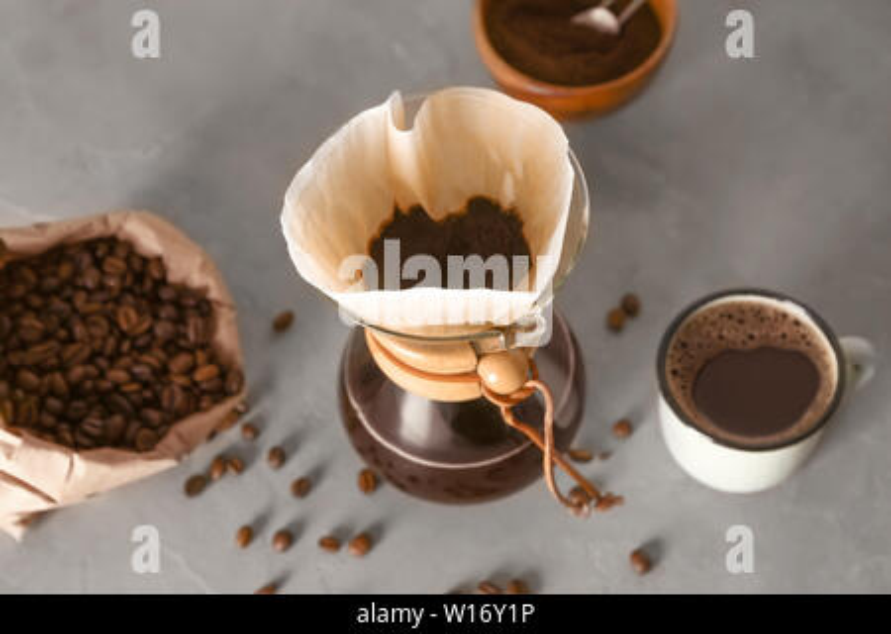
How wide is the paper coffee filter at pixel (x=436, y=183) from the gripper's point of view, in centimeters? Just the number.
12.4
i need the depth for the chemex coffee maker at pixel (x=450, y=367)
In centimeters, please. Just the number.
87.7
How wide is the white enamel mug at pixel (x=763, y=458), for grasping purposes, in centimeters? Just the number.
9.2
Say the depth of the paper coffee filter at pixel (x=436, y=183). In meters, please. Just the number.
0.912
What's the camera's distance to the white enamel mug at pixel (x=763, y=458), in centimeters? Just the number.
98.9
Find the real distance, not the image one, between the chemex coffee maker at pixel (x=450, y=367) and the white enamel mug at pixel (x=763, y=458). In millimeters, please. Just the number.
191
